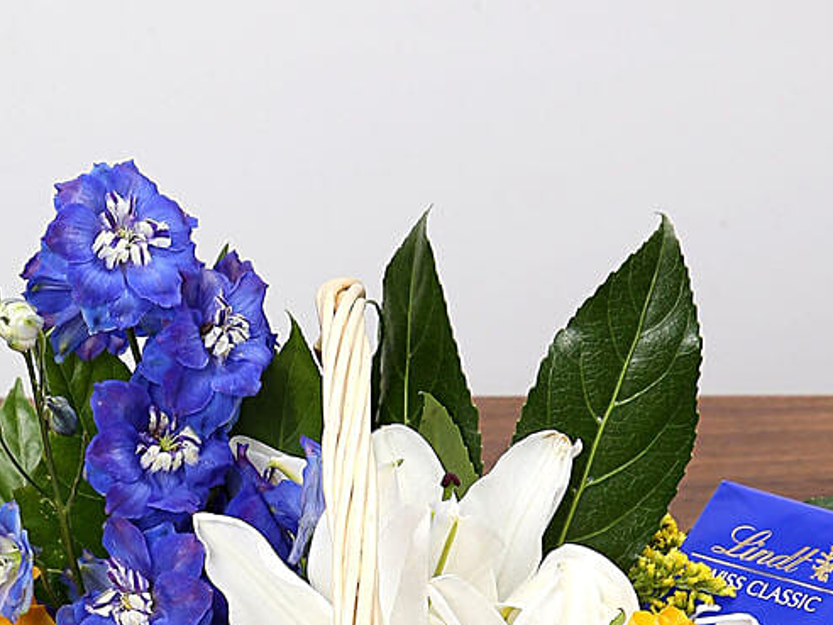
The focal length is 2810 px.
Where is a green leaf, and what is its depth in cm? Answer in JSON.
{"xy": [622, 400], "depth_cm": 122.0}
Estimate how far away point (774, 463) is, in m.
1.675
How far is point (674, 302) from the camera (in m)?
1.203
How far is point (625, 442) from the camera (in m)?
1.224
